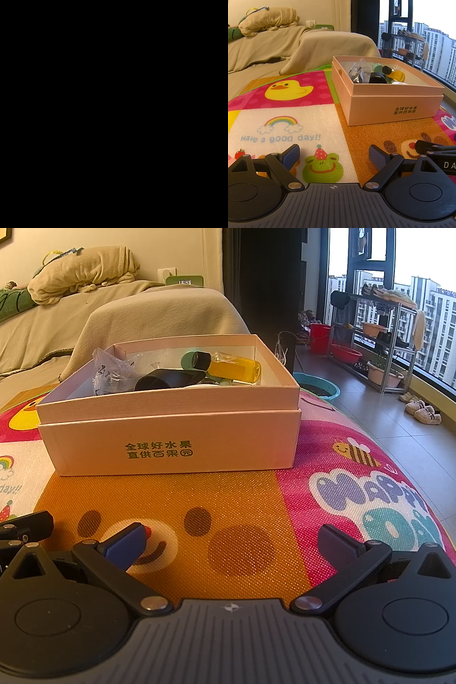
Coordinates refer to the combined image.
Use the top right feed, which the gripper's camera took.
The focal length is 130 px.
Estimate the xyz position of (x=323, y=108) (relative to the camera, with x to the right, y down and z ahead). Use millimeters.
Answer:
(-35, -10, 240)

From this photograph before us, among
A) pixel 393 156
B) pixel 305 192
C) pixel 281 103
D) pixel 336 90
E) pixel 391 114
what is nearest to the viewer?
pixel 305 192

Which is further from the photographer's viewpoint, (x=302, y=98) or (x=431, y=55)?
(x=431, y=55)

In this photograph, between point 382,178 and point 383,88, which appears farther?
point 383,88

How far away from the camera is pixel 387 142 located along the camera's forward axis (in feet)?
0.585

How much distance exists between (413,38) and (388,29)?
51.56 inches

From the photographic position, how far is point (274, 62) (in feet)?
2.762

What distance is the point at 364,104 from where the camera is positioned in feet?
0.594

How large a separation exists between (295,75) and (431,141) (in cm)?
39.3

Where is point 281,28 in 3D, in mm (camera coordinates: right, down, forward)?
(-450, -662, 767)

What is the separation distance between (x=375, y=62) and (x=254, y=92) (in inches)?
13.50

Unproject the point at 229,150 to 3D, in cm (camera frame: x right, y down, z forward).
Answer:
(-16.6, 5.4, 13.6)

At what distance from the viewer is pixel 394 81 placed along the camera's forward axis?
316 millimetres

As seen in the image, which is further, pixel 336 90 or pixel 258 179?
pixel 336 90

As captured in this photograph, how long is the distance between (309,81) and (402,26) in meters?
2.918

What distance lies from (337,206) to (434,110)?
26.9cm

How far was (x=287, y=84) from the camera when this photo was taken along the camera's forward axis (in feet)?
1.073

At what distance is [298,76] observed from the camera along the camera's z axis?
14.89 inches

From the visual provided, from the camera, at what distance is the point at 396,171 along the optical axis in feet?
0.241

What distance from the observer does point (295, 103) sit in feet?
0.815

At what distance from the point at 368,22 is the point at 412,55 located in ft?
4.616

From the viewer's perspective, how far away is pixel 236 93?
17.53 inches

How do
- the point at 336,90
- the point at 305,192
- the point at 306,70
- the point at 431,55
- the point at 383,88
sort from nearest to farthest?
the point at 305,192
the point at 383,88
the point at 336,90
the point at 306,70
the point at 431,55
